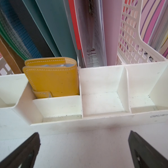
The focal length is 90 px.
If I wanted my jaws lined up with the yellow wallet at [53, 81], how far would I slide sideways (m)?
0.052 m to the left
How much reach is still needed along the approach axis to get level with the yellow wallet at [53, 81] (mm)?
67 mm
